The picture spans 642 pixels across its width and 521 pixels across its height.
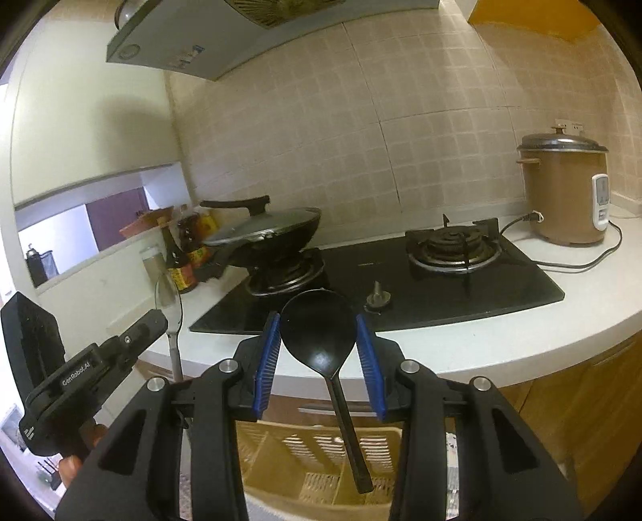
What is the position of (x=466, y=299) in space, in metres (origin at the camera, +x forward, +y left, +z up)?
(0.327, -0.225, -0.059)

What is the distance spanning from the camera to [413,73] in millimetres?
557

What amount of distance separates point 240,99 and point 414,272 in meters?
0.831

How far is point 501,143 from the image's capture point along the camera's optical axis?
21.81 inches

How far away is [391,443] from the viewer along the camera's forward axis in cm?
15.5

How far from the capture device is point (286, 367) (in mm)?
315

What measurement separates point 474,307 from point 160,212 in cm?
105.8

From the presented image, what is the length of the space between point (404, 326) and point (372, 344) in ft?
0.836

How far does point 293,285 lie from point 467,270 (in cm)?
36.6

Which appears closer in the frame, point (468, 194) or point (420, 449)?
point (420, 449)

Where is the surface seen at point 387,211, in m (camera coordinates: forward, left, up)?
(0.760, -0.216, 0.159)

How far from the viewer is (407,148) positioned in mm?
664

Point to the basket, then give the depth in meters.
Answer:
(321, 461), 0.206 meters

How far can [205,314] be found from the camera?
1.757 feet

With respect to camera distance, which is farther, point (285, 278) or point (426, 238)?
point (285, 278)

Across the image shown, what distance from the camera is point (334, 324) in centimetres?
11.4

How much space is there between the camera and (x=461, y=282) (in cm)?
37.3

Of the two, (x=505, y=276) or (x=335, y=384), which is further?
(x=505, y=276)
